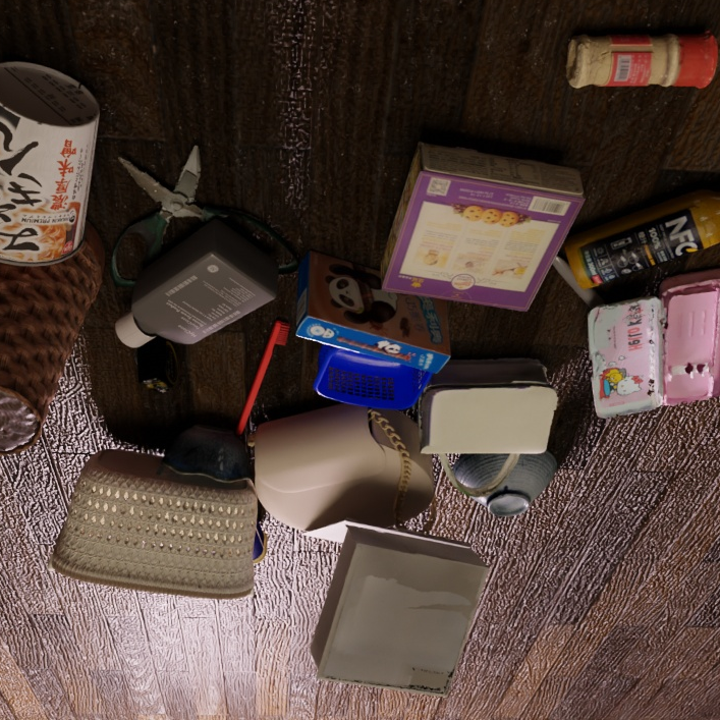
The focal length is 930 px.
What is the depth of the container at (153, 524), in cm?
113.2
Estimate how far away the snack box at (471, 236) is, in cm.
82.5
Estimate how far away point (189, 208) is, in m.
0.872
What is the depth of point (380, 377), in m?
0.962
